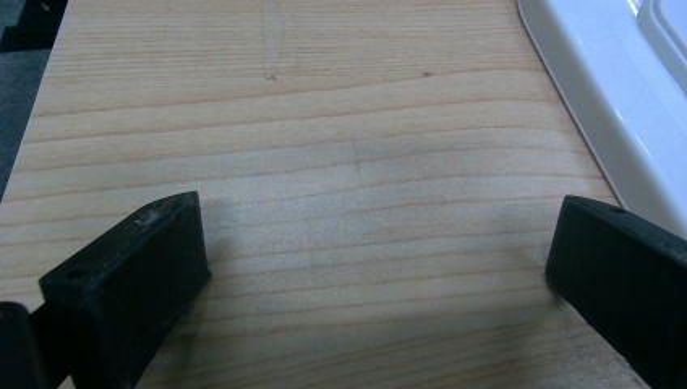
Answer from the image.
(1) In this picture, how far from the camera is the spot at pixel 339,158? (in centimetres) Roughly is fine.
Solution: 11 cm
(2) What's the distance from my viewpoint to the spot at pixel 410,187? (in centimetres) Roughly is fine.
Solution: 11 cm
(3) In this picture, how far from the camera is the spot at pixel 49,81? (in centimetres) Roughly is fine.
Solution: 12 cm
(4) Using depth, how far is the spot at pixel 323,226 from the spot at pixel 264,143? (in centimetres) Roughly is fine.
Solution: 3 cm
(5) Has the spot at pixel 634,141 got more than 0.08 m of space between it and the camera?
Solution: yes
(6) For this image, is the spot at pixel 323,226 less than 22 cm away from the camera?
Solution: yes
